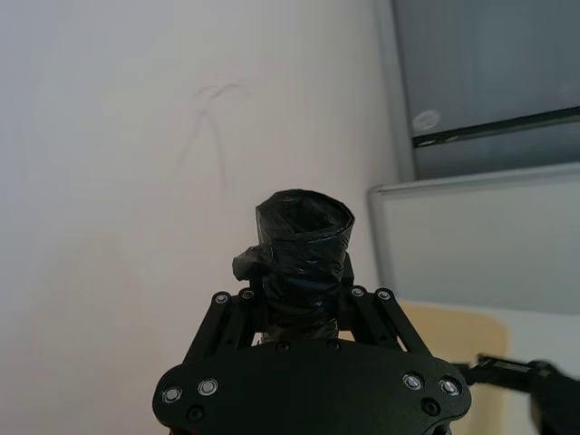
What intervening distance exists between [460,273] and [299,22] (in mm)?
557

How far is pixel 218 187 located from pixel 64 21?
0.662 feet

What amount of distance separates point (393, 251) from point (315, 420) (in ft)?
2.334

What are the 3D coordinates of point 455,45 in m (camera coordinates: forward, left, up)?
(0.829, -0.390, 0.407)

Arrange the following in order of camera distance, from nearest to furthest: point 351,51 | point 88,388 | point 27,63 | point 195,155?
point 27,63 → point 88,388 → point 195,155 → point 351,51

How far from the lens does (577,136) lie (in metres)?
0.759

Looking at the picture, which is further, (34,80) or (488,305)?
(488,305)

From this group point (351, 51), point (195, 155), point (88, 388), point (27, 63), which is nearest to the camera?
point (27, 63)

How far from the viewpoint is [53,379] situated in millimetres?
285

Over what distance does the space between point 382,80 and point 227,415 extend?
0.865 m

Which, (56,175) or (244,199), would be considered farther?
(244,199)

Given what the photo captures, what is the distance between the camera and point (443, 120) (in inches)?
34.73

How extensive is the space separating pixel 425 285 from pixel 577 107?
1.606ft

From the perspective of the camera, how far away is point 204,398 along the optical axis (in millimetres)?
108

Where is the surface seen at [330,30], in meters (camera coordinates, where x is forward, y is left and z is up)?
(0.625, -0.073, 0.333)

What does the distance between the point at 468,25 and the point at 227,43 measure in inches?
26.23

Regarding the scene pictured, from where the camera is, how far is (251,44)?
17.52 inches

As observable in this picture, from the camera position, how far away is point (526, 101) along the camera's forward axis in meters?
0.787

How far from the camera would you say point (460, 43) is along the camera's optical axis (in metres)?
0.823

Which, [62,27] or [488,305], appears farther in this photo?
[488,305]

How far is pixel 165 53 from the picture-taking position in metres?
0.344

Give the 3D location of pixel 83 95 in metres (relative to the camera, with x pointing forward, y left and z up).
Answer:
(0.284, 0.165, 0.099)

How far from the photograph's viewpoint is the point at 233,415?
0.103m
